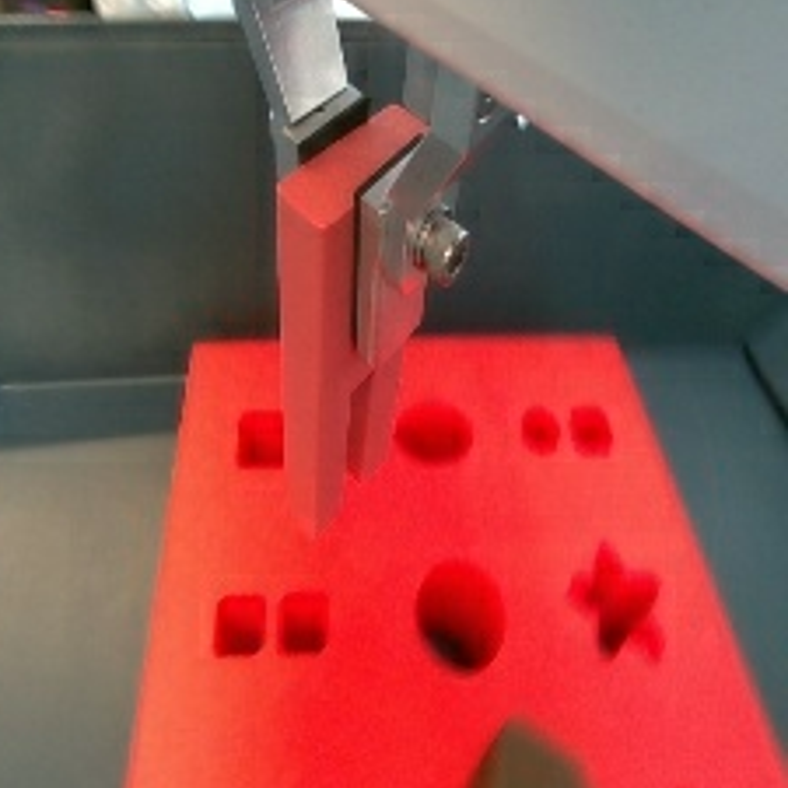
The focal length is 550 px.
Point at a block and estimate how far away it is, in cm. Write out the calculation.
Pixel: (523, 548)
Opposite edges: (155, 595), (716, 595)
Span in the image = 716 - 155 = 561 px
True span: about 23.0 cm
Depth = focal length * true span / span in the image = 550 * 23.0 / 561 = 22.5 cm
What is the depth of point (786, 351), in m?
0.347
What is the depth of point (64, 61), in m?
0.261
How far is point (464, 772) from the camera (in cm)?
18.9
